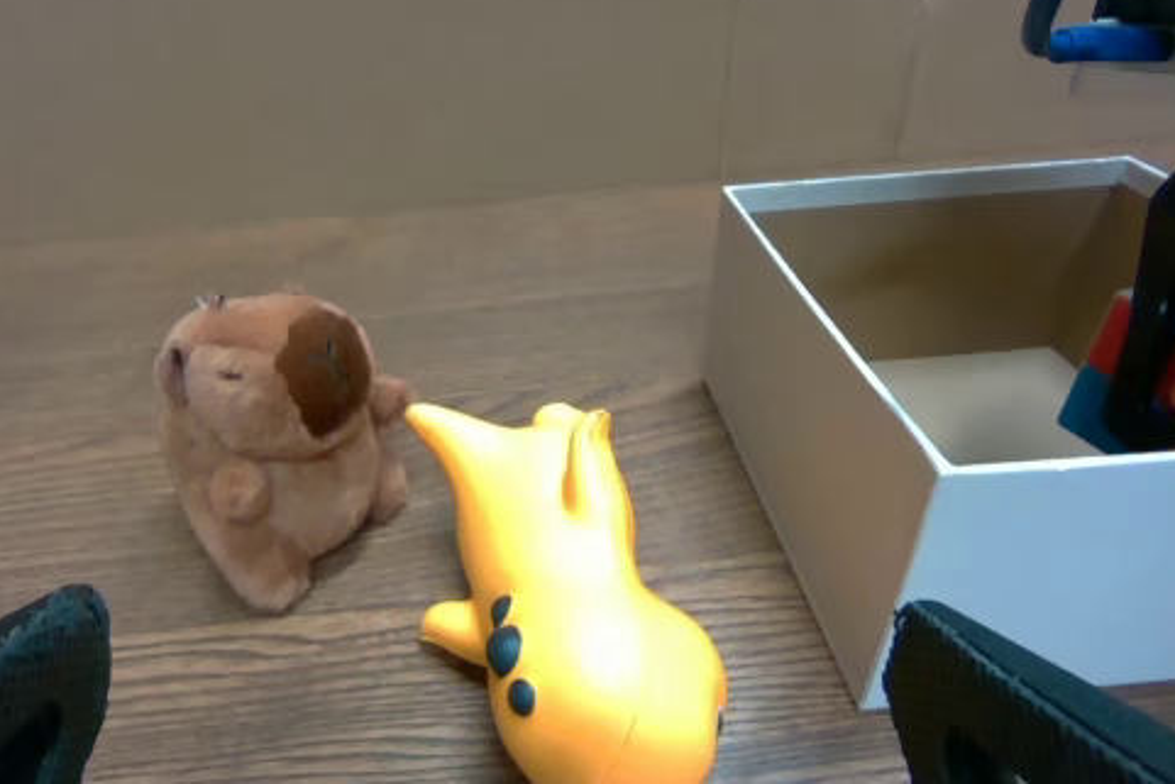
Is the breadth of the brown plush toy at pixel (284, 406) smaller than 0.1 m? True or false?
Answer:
True.
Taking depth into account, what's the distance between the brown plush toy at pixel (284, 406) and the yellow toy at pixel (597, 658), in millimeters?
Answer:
126 mm.
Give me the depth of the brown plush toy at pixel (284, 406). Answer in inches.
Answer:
10.1 in.
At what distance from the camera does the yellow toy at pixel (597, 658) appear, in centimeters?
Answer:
20.1 cm.
